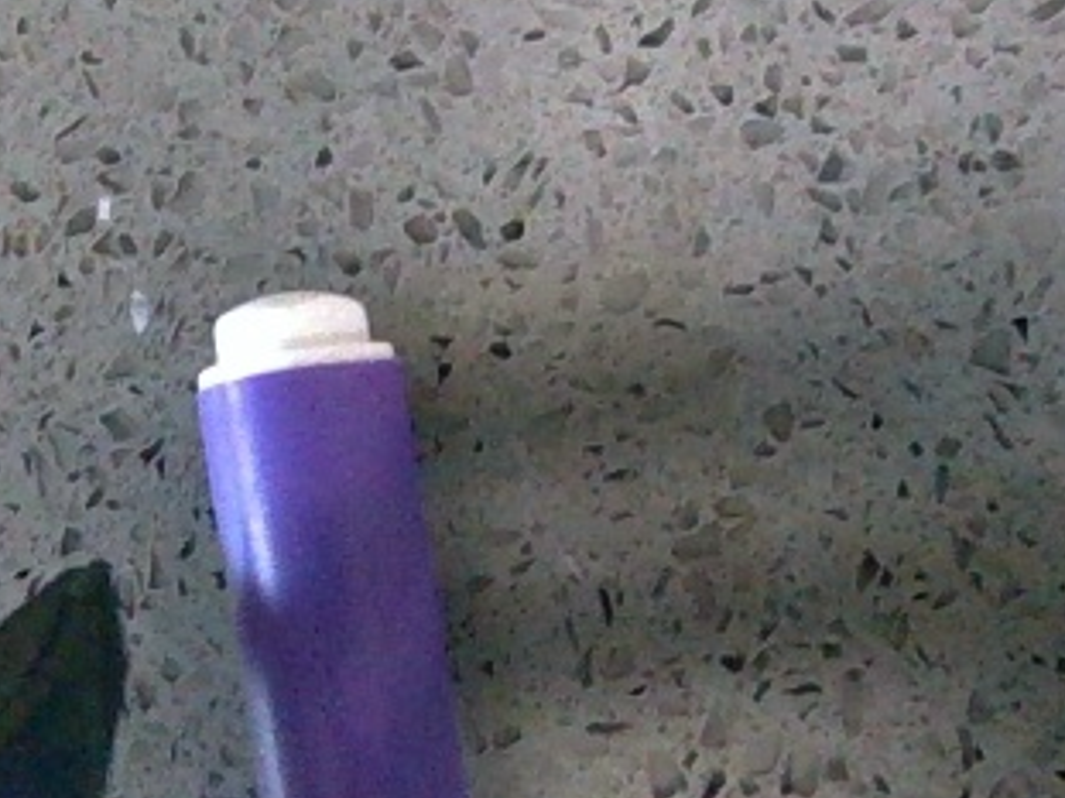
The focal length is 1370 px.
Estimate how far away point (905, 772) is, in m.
0.104
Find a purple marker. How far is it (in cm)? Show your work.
Pixel: (299, 399)
Edge pixels: (253, 733), (453, 701)
Size in pixels = sqrt((453 - 253)**2 + (733 - 701)**2) = 203 px
True size ~ 1.5 cm
Distance = focal length * true size / size in pixels = 1370 * 1.5 / 203 = 10.1 cm
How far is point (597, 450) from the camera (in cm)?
10.8
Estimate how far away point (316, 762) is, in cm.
9.6
